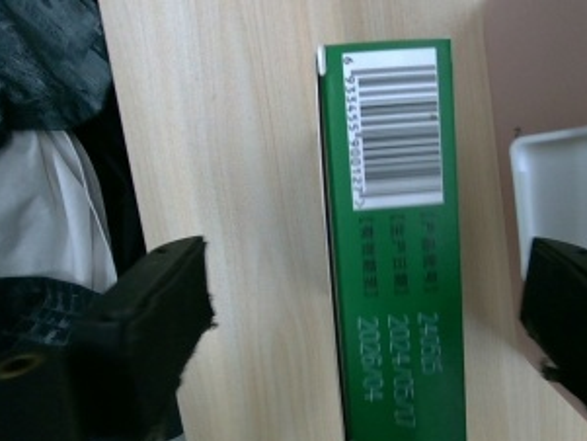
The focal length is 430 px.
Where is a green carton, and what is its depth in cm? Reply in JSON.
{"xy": [385, 80], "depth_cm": 8.6}
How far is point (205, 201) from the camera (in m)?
0.230
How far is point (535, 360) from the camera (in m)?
0.233
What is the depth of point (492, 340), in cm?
23.9
